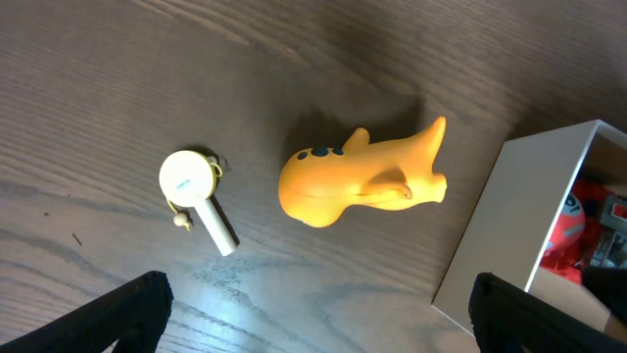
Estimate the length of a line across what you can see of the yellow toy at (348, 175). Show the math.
Actual size ≈ 13.1 cm
Edge pixels: (278, 190), (434, 157)
Size in pixels = √((434 - 278)² + (190 - 157)²) = 159 px
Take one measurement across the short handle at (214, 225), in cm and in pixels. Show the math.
Actual size ≈ 5.2 cm
Edge pixels: (201, 202), (230, 252)
Size in pixels = √((230 - 201)² + (252 - 202)²) = 58 px
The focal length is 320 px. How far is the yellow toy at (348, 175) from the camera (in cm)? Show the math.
Distance = focal length × actual size / size in pixels = 320 × 13.1 / 159 = 26.4 cm
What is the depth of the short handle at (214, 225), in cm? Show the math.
Distance = focal length × actual size / size in pixels = 320 × 5.2 / 58 = 28.7 cm
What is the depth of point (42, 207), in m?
0.28
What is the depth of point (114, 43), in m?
0.29
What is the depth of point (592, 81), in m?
0.35
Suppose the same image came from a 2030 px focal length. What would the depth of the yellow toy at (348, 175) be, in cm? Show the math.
Distance = focal length × actual size / size in pixels = 2030 × 13.1 / 159 = 167.3 cm
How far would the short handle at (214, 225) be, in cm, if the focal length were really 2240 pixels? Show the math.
Distance = focal length × actual size / size in pixels = 2240 × 5.2 / 58 = 200.8 cm
